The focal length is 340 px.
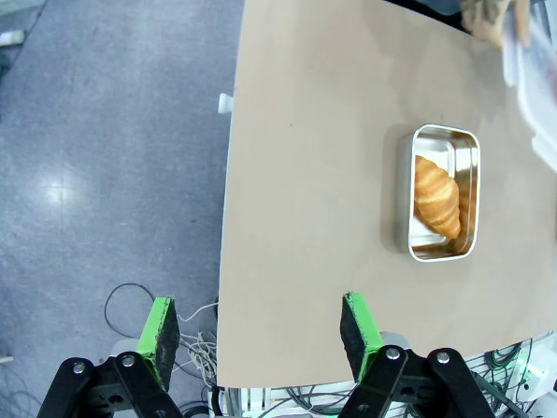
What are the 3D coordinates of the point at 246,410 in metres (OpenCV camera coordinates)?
(-0.062, 0.398, 0.586)

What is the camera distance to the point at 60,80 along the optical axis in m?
1.14

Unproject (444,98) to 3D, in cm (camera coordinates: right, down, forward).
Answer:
(26.4, -17.6, 47.6)

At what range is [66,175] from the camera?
1.19 m

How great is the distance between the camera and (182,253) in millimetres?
1319

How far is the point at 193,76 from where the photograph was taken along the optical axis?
4.157 feet

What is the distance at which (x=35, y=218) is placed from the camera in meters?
1.17

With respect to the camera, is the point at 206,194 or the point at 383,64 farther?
the point at 206,194

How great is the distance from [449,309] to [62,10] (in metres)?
1.74

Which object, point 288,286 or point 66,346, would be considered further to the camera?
point 66,346

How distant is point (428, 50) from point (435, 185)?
22.5 centimetres

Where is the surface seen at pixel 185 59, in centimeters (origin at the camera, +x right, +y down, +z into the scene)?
(-37.5, -61.0, 125.4)

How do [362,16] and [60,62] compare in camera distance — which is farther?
[60,62]

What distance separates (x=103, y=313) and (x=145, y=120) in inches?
32.61

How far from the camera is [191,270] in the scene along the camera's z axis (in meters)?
1.33

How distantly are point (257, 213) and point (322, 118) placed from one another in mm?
153

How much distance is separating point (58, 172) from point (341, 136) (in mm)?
1228

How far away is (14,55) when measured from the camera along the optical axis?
1.07 meters

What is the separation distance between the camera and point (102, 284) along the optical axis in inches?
49.51

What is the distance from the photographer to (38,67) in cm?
111.3

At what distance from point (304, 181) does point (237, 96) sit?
13.9cm
